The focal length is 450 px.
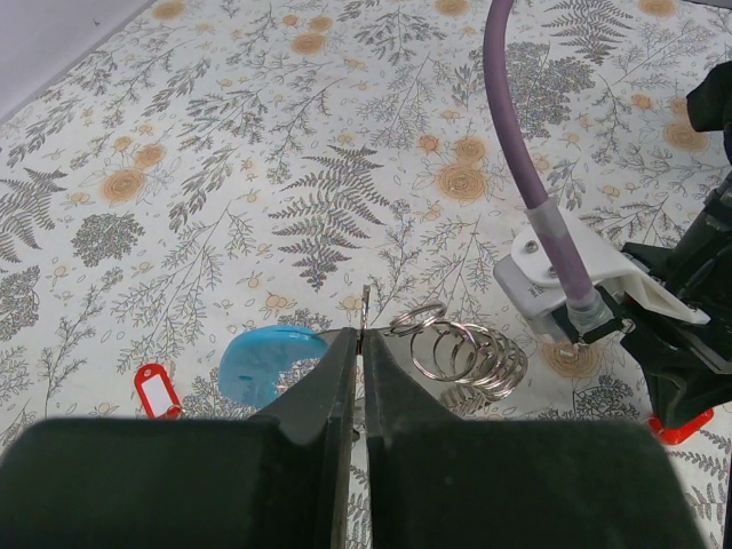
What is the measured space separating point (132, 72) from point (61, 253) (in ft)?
0.80

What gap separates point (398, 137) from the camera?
0.43m

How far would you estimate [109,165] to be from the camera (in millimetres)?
426

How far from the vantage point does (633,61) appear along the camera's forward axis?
469 millimetres

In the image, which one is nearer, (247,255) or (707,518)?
(707,518)

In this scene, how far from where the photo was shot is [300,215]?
0.39 meters

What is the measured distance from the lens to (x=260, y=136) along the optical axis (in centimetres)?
43.6

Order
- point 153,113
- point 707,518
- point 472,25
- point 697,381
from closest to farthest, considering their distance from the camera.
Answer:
point 697,381 → point 707,518 → point 153,113 → point 472,25

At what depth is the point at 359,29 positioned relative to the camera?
517 mm

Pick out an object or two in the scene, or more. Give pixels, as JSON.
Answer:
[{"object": "keyring", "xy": [269, 360]}]

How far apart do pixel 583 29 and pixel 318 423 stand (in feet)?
1.92

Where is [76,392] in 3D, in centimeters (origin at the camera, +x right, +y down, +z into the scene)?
(-21.0, 8.1, 31.6)

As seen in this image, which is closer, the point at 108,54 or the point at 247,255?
the point at 247,255

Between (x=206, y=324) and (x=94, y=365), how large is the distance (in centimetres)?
8.5

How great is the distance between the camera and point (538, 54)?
1.579 feet

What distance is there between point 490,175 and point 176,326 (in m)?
0.29

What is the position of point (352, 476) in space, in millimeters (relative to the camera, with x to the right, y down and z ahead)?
(-10, 124, 281)

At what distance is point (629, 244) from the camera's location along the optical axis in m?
0.23
